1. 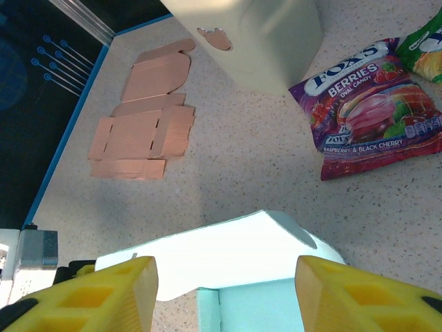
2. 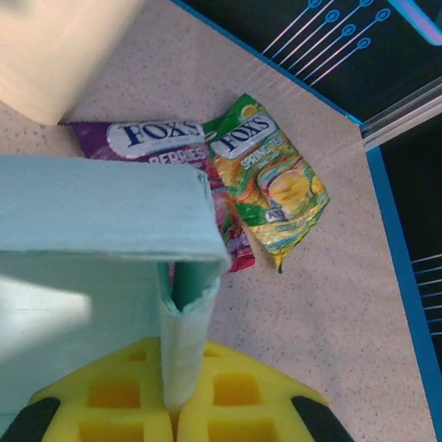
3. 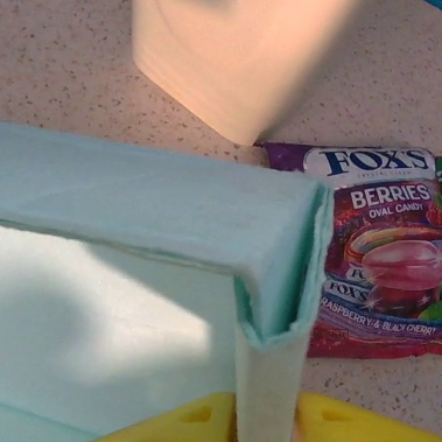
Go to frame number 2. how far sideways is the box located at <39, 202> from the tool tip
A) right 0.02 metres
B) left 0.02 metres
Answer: B
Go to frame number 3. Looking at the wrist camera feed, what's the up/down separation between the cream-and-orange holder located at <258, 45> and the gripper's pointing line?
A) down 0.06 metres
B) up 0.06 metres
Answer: B
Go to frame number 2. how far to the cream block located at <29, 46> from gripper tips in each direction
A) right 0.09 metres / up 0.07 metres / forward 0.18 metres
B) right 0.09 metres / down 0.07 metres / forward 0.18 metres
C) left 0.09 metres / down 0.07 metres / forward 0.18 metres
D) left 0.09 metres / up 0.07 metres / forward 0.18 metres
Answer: D
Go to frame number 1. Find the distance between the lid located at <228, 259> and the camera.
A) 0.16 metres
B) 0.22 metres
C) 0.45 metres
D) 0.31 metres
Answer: B
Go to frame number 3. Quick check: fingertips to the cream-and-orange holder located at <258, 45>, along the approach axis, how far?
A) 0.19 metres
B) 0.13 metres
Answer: A
